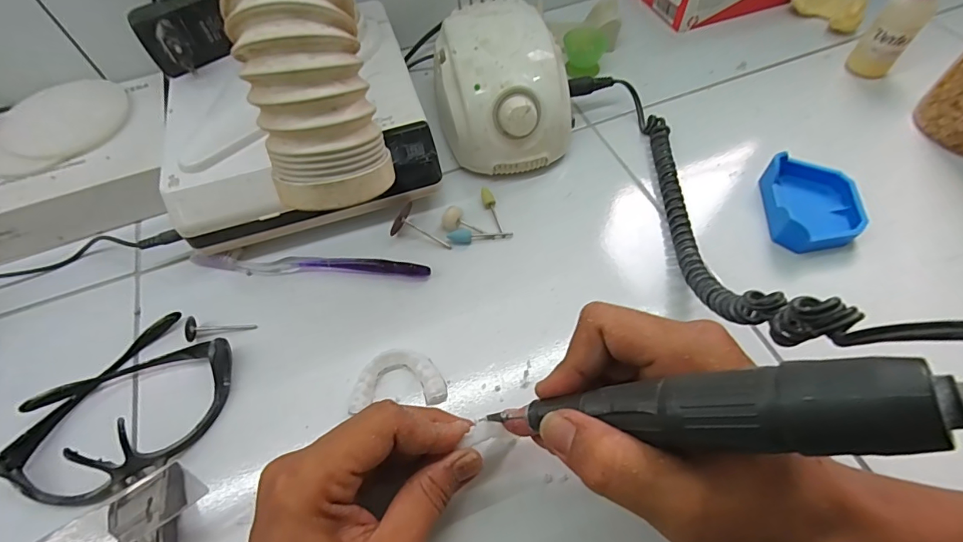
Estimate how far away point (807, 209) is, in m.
0.327
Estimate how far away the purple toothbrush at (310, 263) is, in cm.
33.9
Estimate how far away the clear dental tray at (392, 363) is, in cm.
29.1
